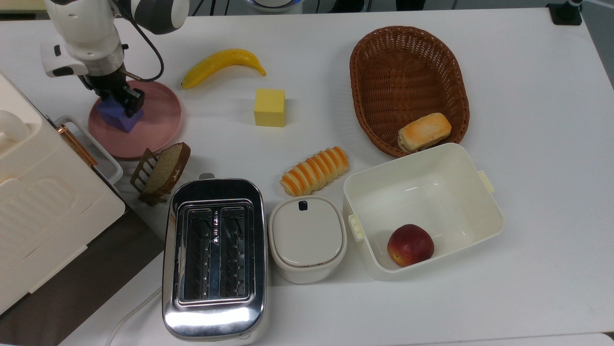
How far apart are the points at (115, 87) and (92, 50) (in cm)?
12.1
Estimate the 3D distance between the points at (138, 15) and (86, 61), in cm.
11.8
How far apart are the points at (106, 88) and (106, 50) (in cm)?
11.0
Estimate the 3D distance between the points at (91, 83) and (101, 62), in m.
0.08
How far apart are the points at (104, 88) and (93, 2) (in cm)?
20.5
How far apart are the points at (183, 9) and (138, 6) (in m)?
0.07
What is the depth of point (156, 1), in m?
0.66
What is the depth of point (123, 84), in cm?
81.0
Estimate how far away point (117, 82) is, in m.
0.79
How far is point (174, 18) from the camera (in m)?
0.69
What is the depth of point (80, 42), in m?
0.66
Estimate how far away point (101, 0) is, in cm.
62.8
